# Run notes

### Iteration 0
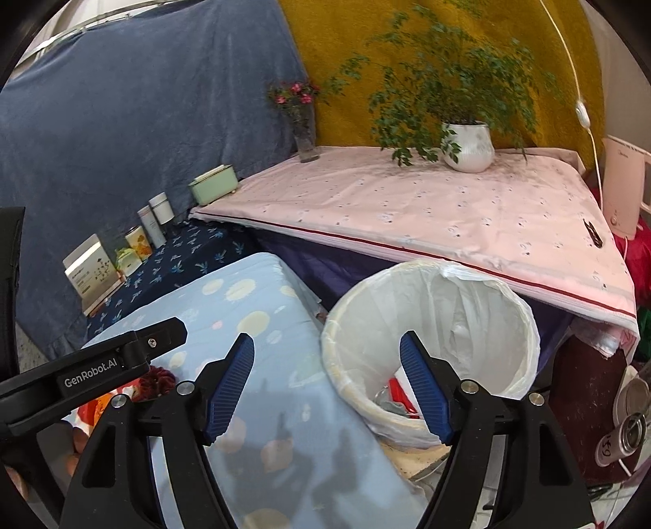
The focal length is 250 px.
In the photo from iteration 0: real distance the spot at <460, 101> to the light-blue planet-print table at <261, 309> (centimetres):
75.2

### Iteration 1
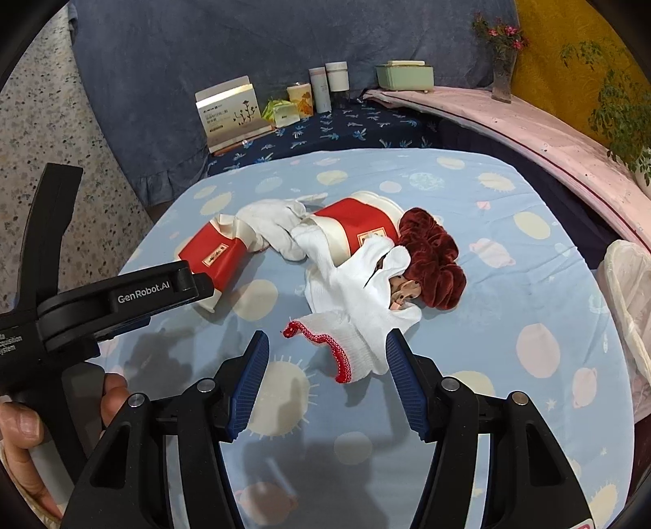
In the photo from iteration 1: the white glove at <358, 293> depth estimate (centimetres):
16.7

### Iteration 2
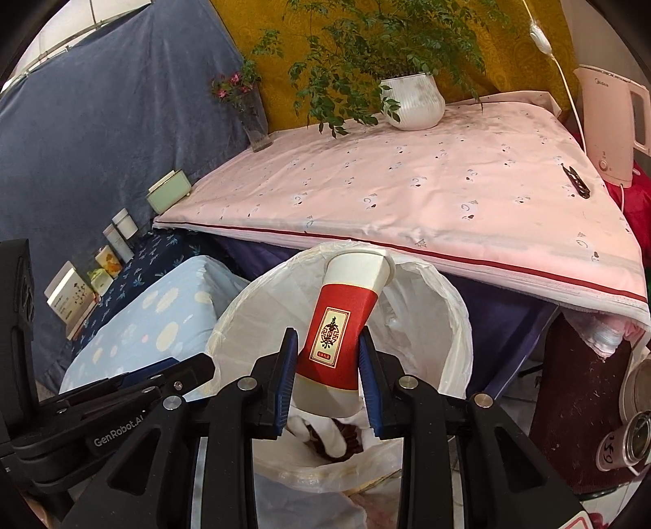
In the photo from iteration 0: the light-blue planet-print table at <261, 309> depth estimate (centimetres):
38.5
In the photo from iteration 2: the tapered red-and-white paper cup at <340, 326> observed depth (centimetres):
11.3
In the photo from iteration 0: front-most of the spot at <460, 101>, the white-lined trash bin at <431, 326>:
white-lined trash bin at <431, 326>
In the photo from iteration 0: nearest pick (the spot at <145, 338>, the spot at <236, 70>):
spot at <145, 338>
